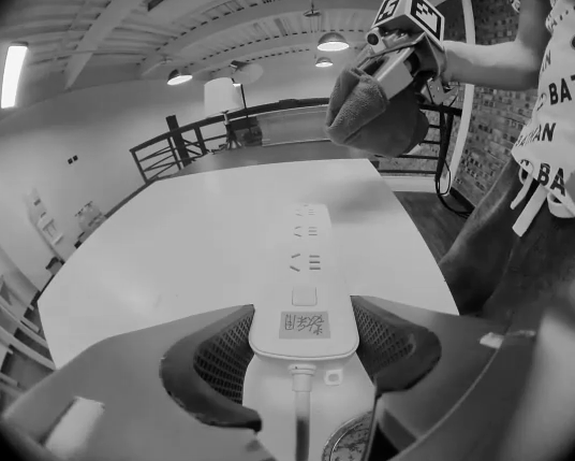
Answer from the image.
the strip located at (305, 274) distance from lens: 4.4 inches
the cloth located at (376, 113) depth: 5.1 inches
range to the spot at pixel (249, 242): 8.5 inches
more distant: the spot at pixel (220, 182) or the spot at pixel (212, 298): The spot at pixel (220, 182)
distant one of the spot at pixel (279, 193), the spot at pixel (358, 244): The spot at pixel (279, 193)
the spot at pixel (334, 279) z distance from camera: 4.1 inches
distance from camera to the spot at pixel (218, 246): 8.6 inches
